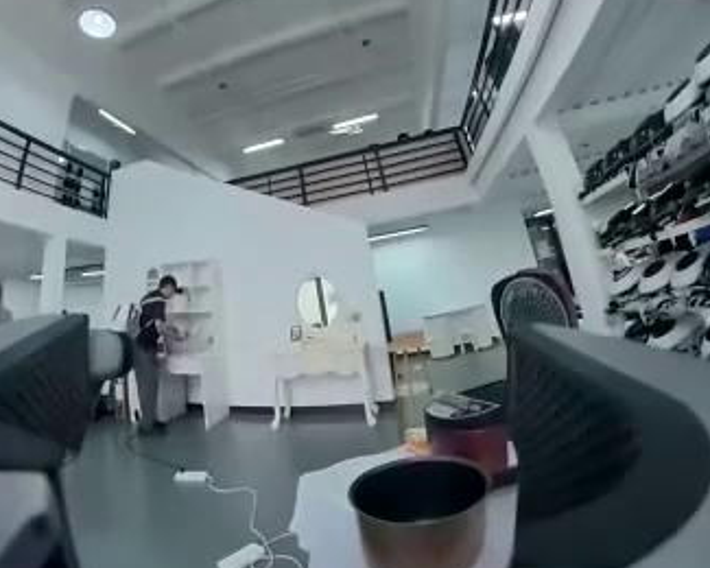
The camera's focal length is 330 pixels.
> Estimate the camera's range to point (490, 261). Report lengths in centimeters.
602.3
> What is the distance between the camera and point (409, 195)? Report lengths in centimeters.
519.5
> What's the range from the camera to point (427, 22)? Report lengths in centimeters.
460.6
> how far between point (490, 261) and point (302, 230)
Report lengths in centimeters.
373.3
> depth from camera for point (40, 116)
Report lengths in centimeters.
317.1
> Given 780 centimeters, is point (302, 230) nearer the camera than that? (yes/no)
yes
